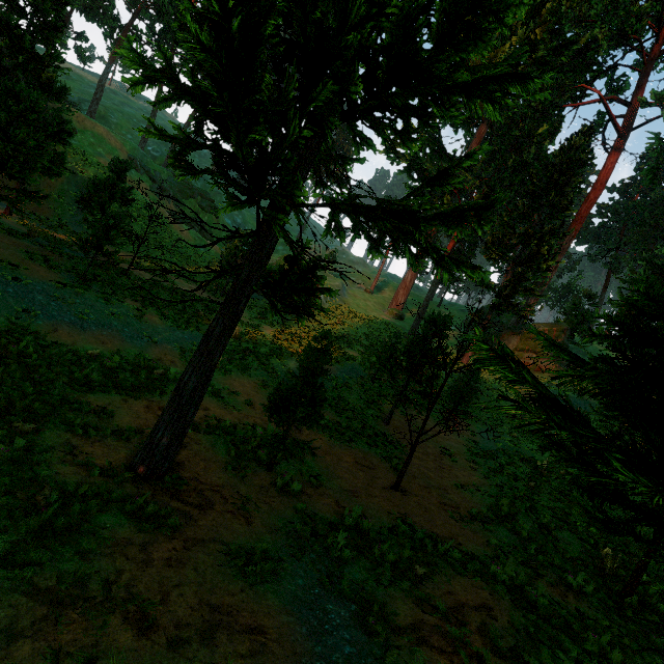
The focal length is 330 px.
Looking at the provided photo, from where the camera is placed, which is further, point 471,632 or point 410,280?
point 410,280

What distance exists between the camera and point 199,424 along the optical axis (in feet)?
33.7

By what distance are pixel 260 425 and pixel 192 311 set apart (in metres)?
10.7

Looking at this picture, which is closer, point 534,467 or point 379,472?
point 379,472

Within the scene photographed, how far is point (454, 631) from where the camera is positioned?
5.36m

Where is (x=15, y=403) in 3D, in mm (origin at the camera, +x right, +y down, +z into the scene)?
(-6895, 1546, 7223)

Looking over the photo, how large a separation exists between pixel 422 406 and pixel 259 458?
27.2 feet

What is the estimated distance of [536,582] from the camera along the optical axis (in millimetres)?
8281

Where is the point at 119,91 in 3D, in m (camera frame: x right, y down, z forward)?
(-46.81, -52.99, 73.25)

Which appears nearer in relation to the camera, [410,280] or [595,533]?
[595,533]

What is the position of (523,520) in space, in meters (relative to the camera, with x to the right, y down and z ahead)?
(6.48, 6.37, 11.23)

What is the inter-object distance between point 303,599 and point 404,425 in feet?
41.8

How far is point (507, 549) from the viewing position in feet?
31.5

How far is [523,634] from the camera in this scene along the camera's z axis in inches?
238

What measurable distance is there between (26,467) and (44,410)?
89.5 inches

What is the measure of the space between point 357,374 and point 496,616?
1526 cm

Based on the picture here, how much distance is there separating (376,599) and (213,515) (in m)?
3.36

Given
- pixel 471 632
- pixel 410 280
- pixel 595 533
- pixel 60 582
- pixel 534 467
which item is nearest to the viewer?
pixel 60 582

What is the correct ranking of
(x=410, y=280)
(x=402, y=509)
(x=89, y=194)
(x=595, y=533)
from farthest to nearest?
(x=410, y=280) → (x=89, y=194) → (x=595, y=533) → (x=402, y=509)

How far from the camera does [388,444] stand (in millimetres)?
14180

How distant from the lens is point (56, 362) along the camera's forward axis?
10.1 metres

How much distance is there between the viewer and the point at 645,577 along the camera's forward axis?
9.27 m

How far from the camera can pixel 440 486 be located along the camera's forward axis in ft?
40.7
